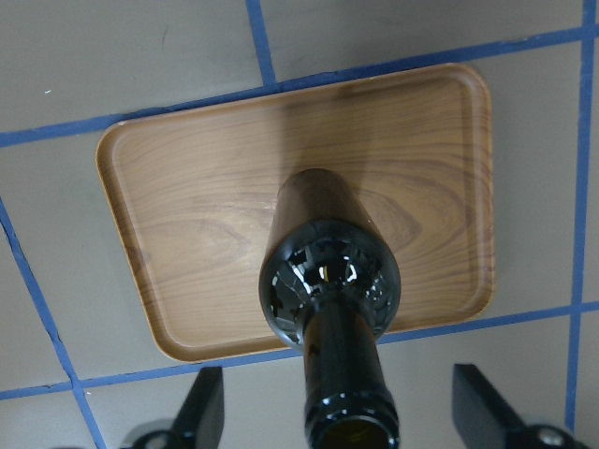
Taking depth into account, point <336, 274> and point <393, 371> are 27.2 centimetres apart.
The Euclidean distance from point <561, 432> to point <558, 225> measures 31.6 centimetres.
From the lens, point <561, 432> is about 10.7 centimetres away.
The image puts point <543, 36> at a depth of 32.5 centimetres.
The depth of point <476, 369> is 14.4 centimetres.
Relative to the camera, point <393, 371> sits at a depth of 42.3 centimetres.
Comparing point <408, 340> and point <336, 274>, the smaller distance from the camera belongs to point <336, 274>.
The image puts point <558, 225> at a depth of 37.6 centimetres.
